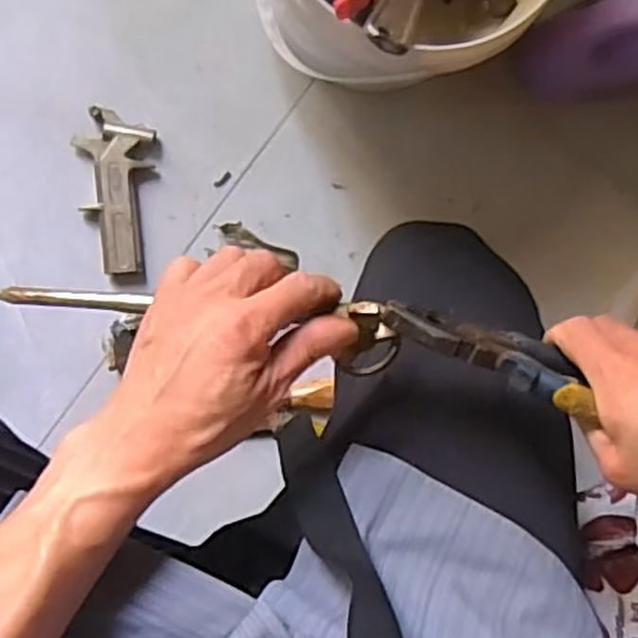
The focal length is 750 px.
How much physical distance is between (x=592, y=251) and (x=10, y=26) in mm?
579

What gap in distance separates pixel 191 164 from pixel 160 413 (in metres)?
0.35

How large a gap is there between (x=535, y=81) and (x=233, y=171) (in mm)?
291

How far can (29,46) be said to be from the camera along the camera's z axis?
65.6cm

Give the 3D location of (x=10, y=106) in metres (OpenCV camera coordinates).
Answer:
(-0.271, -0.189, 0.661)

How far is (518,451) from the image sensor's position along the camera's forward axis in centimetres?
47.6

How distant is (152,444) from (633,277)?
53.4cm

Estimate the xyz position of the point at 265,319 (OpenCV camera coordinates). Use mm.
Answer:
(-27, -1, 386)

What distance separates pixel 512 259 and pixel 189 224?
1.020 ft

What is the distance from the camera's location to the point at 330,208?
0.70 metres

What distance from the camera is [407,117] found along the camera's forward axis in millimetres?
661

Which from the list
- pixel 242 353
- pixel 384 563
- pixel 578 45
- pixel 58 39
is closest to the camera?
pixel 242 353

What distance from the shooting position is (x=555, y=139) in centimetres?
69.3

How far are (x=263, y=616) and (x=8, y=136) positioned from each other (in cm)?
48.1

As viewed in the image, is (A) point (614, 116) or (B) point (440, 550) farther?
(A) point (614, 116)

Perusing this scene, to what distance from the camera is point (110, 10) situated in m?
0.66

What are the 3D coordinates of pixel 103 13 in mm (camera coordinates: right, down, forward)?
(-193, -274, 659)

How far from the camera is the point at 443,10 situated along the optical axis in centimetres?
67.3

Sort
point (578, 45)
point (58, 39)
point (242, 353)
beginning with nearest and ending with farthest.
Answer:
1. point (242, 353)
2. point (578, 45)
3. point (58, 39)

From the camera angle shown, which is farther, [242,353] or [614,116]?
[614,116]

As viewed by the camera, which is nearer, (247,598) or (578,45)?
(247,598)

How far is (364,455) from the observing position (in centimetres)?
48.4

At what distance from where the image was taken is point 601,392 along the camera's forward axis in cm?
40.0
